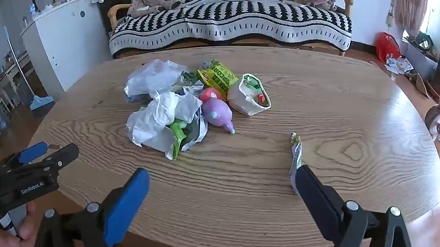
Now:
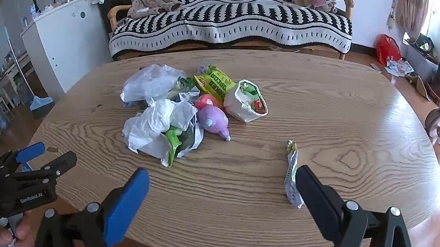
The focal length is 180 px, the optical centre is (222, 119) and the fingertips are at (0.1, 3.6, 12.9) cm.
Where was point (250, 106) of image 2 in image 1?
[253, 99]
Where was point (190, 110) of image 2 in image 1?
[195, 102]
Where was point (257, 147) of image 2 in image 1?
[261, 139]
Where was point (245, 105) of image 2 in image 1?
[249, 98]
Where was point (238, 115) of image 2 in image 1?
[241, 108]
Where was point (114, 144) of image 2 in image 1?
[117, 139]
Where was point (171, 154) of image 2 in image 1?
[176, 147]
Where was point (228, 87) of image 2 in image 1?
[231, 82]
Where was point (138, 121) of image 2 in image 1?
[142, 114]
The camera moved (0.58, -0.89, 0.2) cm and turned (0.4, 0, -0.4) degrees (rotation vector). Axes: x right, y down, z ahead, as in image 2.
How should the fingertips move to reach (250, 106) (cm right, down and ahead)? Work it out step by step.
Match in image 1: (253, 99)
Lens distortion: small
Without the rotation = (253, 99) rotated by (-0.4, 0, 0.4) degrees = (253, 100)
Disparity in y = 100 - 106 = -6 px, too small to triangulate
Depth ≈ 28.8 cm
Right of the camera = (x - centre x) × depth / focal length = (250 - 222) × 28.8 / 180 = 4.5 cm
Down from the camera = (y - centre y) × depth / focal length = (106 - 119) × 28.8 / 180 = -2.1 cm
Offset = (right, down, depth) - fingertips = (4.5, -2.1, 28.8) - (0.1, 3.6, 12.9) = (4.4, -5.7, 15.9) cm
Would closing now pinch that exact spot? no
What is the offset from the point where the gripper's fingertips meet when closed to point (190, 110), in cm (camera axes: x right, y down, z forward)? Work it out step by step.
Match in image 1: (195, 102)
Lens distortion: small
Without the rotation = (195, 102) rotated by (-0.4, 0, 0.4) degrees = (195, 103)
Disparity in y = 103 - 110 = -7 px, too small to triangulate
Depth ≈ 24.2 cm
Right of the camera = (x - centre x) × depth / focal length = (190 - 222) × 24.2 / 180 = -4.3 cm
Down from the camera = (y - centre y) × depth / focal length = (110 - 119) × 24.2 / 180 = -1.2 cm
Offset = (right, down, depth) - fingertips = (-4.3, -1.2, 24.2) - (0.1, 3.6, 12.9) = (-4.4, -4.8, 11.3) cm
Would closing now pinch that exact spot? no
